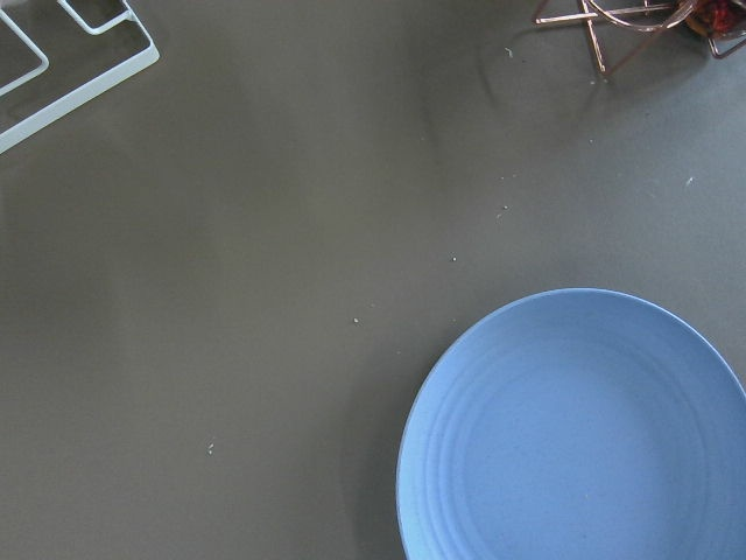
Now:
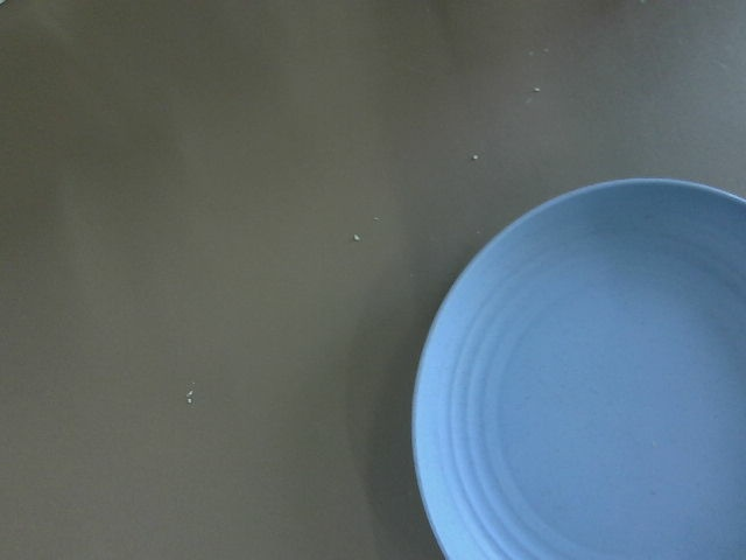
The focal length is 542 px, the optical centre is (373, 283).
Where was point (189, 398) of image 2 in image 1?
[210, 450]
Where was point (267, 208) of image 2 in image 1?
[284, 291]
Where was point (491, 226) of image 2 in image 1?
[465, 315]
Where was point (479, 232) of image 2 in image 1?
[455, 319]
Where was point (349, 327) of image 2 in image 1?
[346, 393]
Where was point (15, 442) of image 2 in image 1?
[60, 481]
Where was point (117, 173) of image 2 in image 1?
[161, 256]
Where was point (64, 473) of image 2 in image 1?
[100, 508]
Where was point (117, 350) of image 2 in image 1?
[152, 405]
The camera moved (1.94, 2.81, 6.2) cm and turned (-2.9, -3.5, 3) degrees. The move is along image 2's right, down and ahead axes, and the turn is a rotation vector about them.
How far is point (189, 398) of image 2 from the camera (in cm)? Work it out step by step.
Match in image 1: (210, 450)
Lens distortion: small
Without the rotation = (210, 450) rotated by (2.9, 3.5, -3) degrees = (255, 425)
Shift in x = 255 − 189 = 66 px
Pixels from centre = 255 − 373 = -118 px
Depth = (focal length × move right − pixels from centre × move ahead) ÷ shift = (542 × 1.94 − (-118) × 6.2) ÷ 66 = (1051.48 − (-731.6)) ÷ 66 = 1783.08 ÷ 66 = 27.0 cm
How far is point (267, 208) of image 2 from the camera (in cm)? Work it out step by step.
Match in image 1: (284, 291)
Lens distortion: small
Without the rotation = (284, 291) rotated by (2.9, 3.5, -3) degrees = (317, 267)
Shift in y = 267 − 208 = 59 px
Pixels from centre = 267 − 283 = -16 px
Depth = (focal length × move down − pixels from centre × move ahead) ÷ shift = (542 × 2.81 − (-16) × 6.2) ÷ 59 = (1523.02 − (-99.2)) ÷ 59 = 1622.22 ÷ 59 = 27.5 cm
